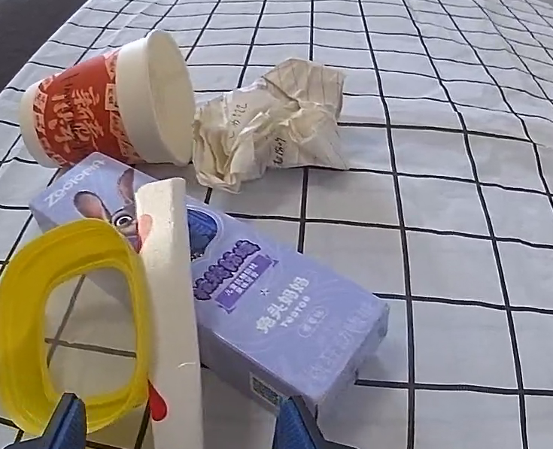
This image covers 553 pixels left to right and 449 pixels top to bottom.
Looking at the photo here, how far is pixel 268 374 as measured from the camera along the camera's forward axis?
0.428 feet

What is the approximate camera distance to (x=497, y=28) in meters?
0.403

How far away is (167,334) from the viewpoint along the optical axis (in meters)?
0.128

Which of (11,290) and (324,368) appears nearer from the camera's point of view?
(324,368)

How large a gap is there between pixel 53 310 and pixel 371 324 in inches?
5.15

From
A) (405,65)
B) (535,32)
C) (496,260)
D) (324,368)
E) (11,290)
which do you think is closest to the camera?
(324,368)

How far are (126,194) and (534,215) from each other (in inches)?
7.96

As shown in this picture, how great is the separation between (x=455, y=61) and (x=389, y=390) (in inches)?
11.14

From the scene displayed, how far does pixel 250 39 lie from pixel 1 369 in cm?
31.0

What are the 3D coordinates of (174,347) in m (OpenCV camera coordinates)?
(-0.029, 0.035, 0.127)

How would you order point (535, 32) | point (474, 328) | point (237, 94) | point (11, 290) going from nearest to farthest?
point (11, 290) → point (474, 328) → point (237, 94) → point (535, 32)

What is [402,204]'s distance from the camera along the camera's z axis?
0.730 ft

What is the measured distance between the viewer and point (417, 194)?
227mm

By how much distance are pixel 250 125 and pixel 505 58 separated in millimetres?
276

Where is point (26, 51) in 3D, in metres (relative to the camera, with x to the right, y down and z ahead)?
(-0.400, -0.308, 0.660)

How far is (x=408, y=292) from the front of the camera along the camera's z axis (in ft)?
0.613

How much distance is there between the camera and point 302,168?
242 mm

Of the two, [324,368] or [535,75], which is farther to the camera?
[535,75]

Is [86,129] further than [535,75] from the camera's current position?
No

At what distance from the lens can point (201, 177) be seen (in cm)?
20.0

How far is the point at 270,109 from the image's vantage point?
0.731 feet

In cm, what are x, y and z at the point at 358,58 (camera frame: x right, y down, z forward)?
(6.5, -12.5, 33.1)

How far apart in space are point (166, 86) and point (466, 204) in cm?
15.9
